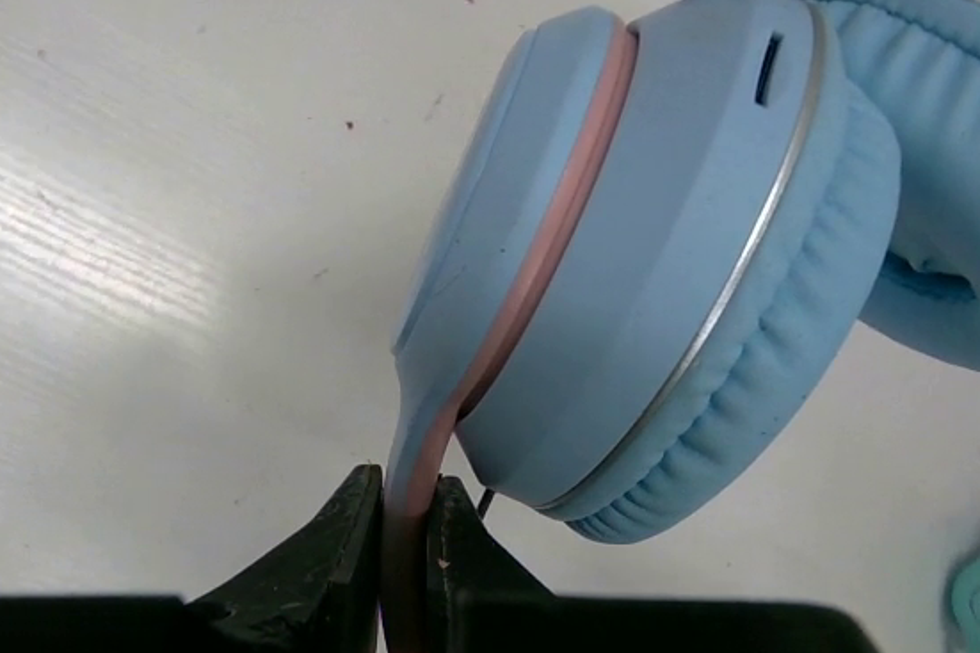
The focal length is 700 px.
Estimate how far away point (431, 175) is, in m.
0.34
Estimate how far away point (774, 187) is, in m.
0.09
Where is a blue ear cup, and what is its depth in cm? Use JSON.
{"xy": [710, 287], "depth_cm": 9.0}
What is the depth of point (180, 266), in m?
0.30
